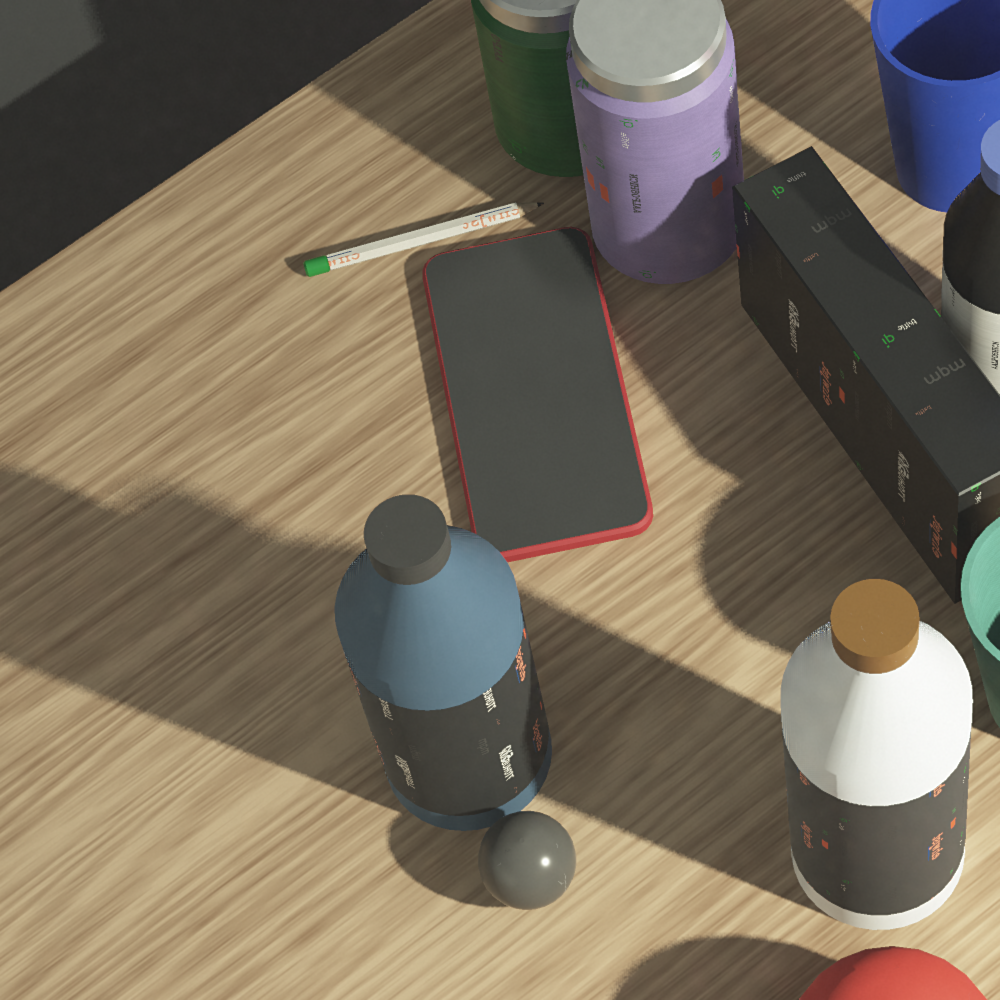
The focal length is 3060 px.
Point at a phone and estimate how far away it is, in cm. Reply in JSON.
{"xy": [536, 394], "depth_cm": 132.6}
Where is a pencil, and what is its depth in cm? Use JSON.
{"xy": [417, 238], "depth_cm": 137.5}
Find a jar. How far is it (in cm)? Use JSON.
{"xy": [657, 133], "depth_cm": 125.4}
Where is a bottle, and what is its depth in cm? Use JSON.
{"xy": [443, 667], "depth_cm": 112.0}
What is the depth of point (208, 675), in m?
1.285
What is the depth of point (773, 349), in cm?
133.2
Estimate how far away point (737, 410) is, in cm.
132.0
